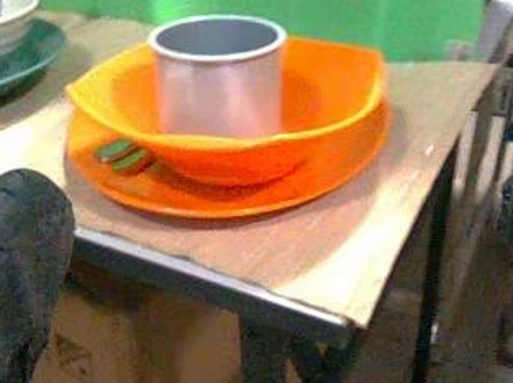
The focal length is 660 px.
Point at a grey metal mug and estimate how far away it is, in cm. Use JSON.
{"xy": [218, 71], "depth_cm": 36.7}
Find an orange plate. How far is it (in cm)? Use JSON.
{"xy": [210, 193], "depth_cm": 37.0}
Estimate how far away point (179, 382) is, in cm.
67.9
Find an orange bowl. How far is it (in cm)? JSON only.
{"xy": [326, 99], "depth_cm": 43.4}
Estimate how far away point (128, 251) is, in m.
0.35
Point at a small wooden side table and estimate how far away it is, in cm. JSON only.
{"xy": [376, 239], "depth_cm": 35.0}
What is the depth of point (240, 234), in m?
0.35
